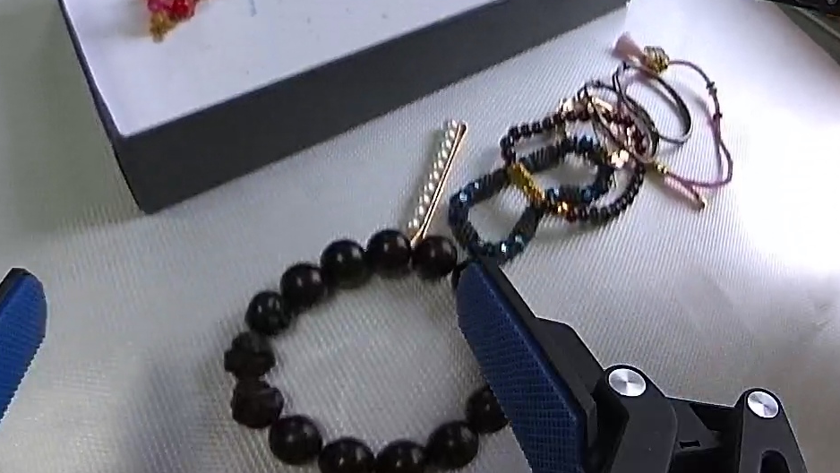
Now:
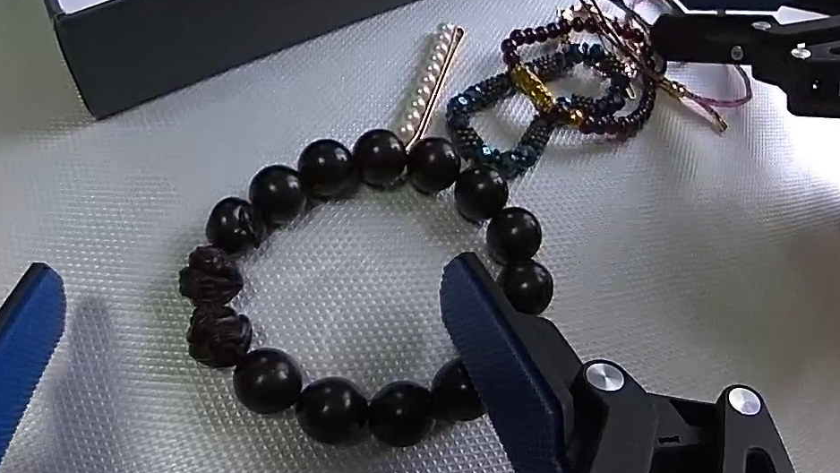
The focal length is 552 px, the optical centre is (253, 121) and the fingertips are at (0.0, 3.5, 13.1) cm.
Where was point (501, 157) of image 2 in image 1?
[493, 247]
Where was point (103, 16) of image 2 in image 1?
[155, 136]
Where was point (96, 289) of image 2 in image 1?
[152, 366]
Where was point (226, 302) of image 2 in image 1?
[261, 375]
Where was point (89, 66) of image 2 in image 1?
[142, 177]
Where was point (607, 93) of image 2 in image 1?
[593, 181]
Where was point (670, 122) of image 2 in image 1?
[650, 206]
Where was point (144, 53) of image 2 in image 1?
[187, 163]
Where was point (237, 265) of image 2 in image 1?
[270, 346]
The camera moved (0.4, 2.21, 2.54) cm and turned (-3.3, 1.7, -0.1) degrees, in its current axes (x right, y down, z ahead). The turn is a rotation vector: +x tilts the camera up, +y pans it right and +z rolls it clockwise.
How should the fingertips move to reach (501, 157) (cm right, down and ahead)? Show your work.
Same point in image 1: (493, 247)
Lens distortion: too large to triangulate
Estimated depth ≈ 14.4 cm
Right of the camera ≈ 7.0 cm
Down from the camera ≈ 1.0 cm
From the fingertips = (right, down, depth) - fingertips = (7.0, 1.0, 14.4) - (0.0, 3.5, 13.1) = (7.0, -2.5, 1.3) cm
Between the fingers? no
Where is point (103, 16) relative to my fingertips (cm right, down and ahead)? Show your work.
Same point in image 1: (155, 136)
Lens distortion: small
Without the rotation = (155, 136) rotated by (3.3, -1.7, 0.1) degrees = (138, 104)
Disparity in y = 104 - 16 = 88 px
Pixels from centre = 104 - 121 = -17 px
Depth = (focal length · move down - pixels from centre · move ahead) / disparity = (552 · 2.21 - (-17) · 2.54) / 88 = (1219.92 - (-43.18)) / 88 = 1263.1 / 88 = 14.4 cm
Right of the camera = (x - centre x) · depth / focal length = (103 - 253) · 14.4 / 552 = -3.9 cm
Down from the camera = (y - centre y) · depth / focal length = (16 - 121) · 14.4 / 552 = -2.7 cm
From the fingertips = (right, down, depth) - fingertips = (-3.9, -2.7, 14.4) - (0.0, 3.5, 13.1) = (-3.9, -6.2, 1.3) cm
Between the fingers? no
